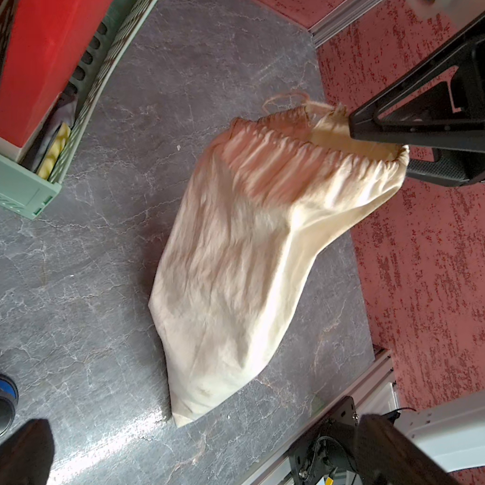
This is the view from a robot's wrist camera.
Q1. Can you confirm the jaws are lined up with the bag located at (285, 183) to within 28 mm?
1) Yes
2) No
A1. 2) No

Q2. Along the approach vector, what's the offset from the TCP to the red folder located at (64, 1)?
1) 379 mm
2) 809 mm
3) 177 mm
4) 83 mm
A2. 4) 83 mm

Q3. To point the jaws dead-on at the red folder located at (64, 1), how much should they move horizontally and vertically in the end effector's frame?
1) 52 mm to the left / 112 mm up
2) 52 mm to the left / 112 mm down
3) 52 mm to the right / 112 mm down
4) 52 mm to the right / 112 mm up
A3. 1) 52 mm to the left / 112 mm up

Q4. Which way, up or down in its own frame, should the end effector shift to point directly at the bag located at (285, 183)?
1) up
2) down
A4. 1) up

